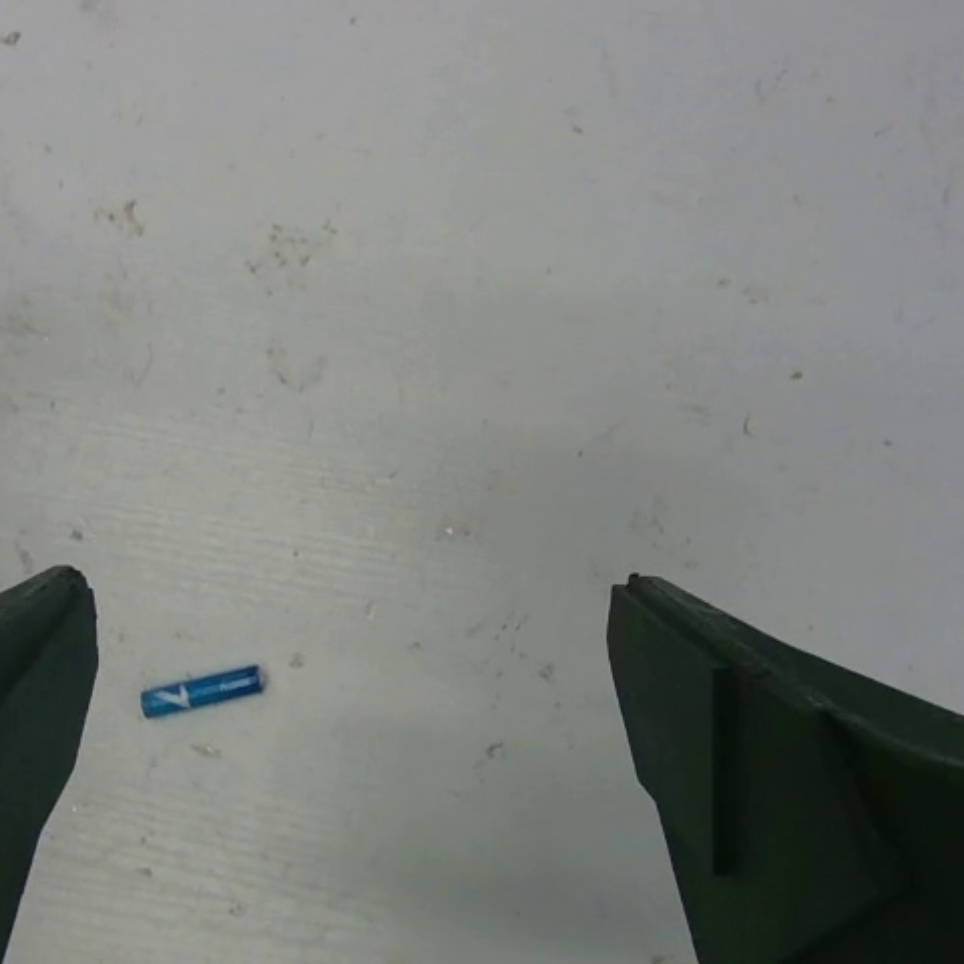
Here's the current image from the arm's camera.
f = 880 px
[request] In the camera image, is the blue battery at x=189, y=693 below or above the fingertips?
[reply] In the camera image, the blue battery at x=189, y=693 is below the fingertips.
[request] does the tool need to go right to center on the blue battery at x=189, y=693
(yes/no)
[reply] No
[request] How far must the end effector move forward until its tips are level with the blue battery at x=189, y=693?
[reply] About 5.9 cm along the axis.
